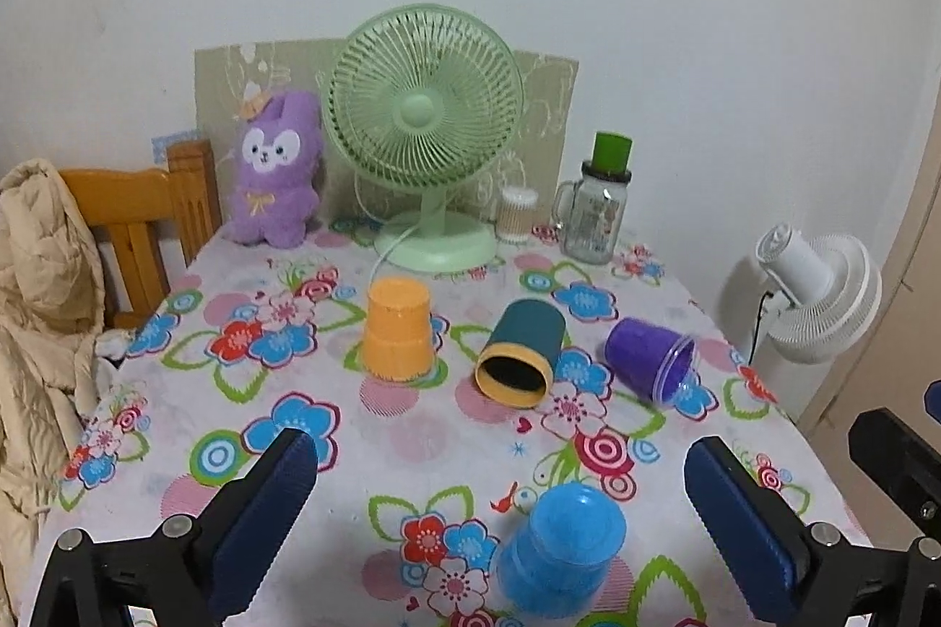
If a laser pointer held at the green lid put its dot on the orange cup seen at (x=396, y=329), in which direction across the image was it shining, right or left?

left

Putting the white floor fan seen at (x=818, y=292) into the spot the purple plush toy currently occupies means moving it which way in the image, left or right?

left

Does the purple cup seen at (x=651, y=359) miss out on being the more distant of it and the white floor fan seen at (x=818, y=292) from the lens?

yes

If a vertical line is drawn on the image halfway between the orange cup seen at (x=396, y=329) and the white floor fan seen at (x=818, y=292), is the orange cup seen at (x=396, y=329) to its right or left?

left

To move the green desk fan seen at (x=425, y=126) onto the spot of the green lid by the shortest path, which way does it go in the image, left or right?

right

If the camera's view of one object were obstructed by the other after lining them up, which would be doing the obstructing, the white floor fan seen at (x=818, y=292) or the orange cup seen at (x=396, y=329)?

the orange cup

